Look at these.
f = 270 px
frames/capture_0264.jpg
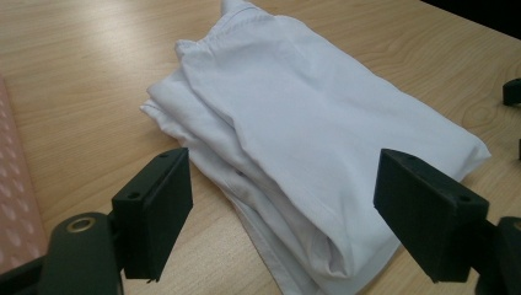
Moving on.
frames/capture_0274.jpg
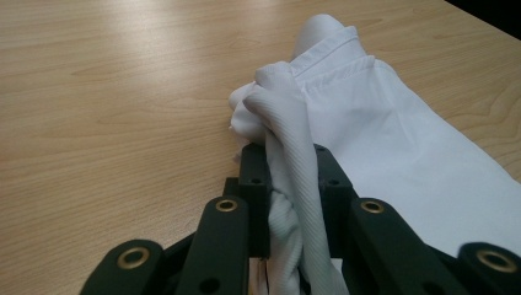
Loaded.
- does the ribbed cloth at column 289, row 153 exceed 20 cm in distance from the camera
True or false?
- false
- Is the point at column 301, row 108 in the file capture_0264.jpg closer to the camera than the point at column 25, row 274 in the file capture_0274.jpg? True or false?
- false
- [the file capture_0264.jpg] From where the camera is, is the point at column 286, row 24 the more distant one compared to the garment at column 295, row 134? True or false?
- true
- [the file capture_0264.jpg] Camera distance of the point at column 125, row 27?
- 32 cm
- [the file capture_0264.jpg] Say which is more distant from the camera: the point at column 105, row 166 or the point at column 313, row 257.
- the point at column 105, row 166
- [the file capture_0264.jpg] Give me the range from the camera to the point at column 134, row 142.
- 21 cm
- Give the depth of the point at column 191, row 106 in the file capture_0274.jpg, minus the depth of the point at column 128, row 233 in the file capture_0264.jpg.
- 12 cm
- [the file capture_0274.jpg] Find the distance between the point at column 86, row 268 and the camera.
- 12 cm
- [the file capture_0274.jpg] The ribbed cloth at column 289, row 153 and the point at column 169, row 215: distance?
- 9 cm
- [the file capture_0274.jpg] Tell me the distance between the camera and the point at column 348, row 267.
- 7 cm
